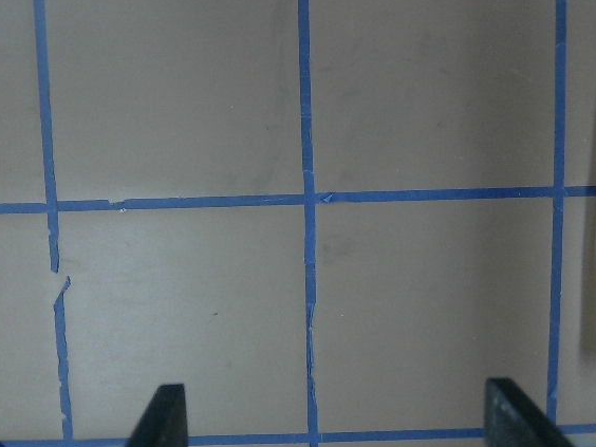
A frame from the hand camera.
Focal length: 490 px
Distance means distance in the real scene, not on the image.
distance from the spot at pixel (x=505, y=179) to the spot at pixel (x=6, y=138) is roughly 471 millimeters
The photo places the spot at pixel (x=33, y=92) at a depth of 452 millimeters.
From the viewpoint of this photo, the spot at pixel (x=571, y=407) is 493 millimeters away.
